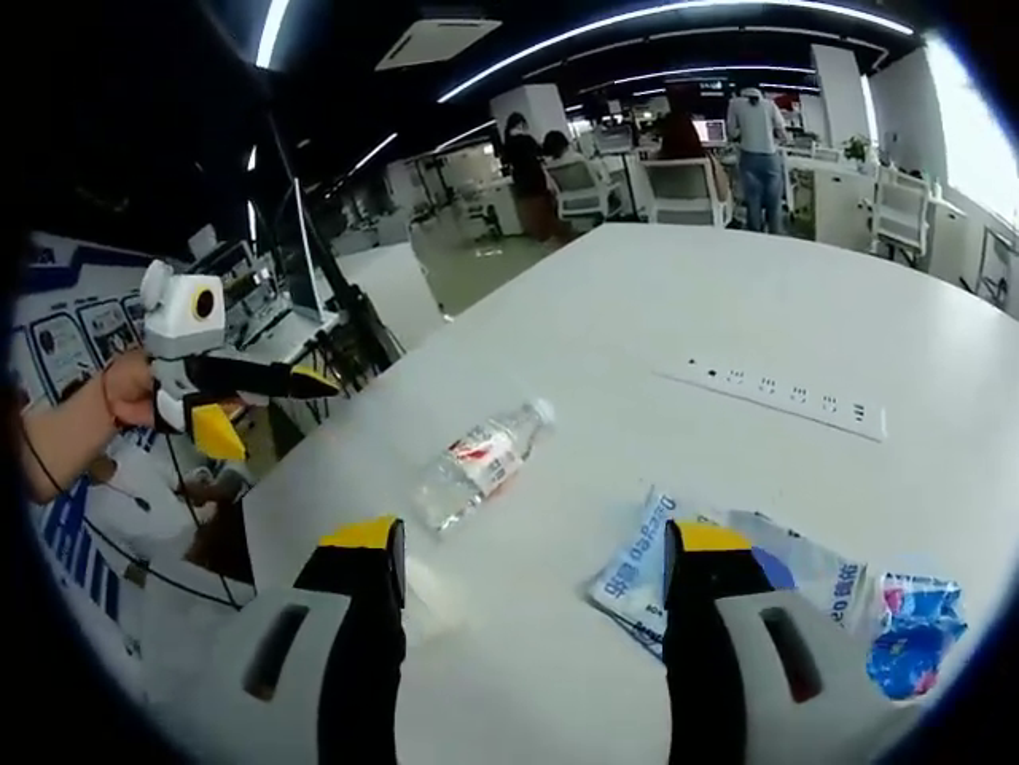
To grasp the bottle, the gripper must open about 0.058 metres.
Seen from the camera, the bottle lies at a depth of 0.297 metres.
